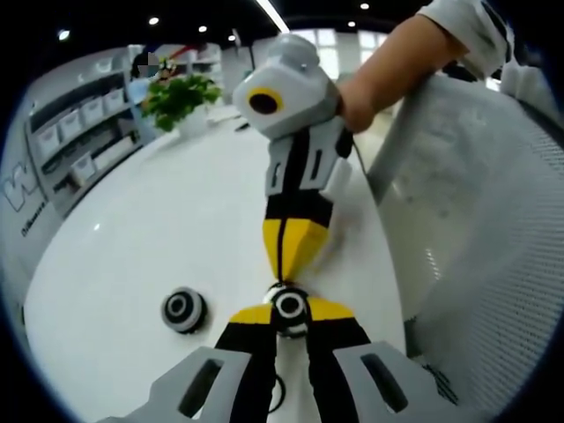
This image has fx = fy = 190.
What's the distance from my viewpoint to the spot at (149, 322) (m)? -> 0.127 m.
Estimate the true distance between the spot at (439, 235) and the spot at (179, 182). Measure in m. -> 1.516 m.
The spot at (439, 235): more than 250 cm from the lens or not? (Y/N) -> N.
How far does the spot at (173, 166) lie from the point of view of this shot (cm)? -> 44.2 cm.
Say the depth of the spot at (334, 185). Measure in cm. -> 12.9 cm.
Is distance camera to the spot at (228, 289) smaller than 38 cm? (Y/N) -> Y.
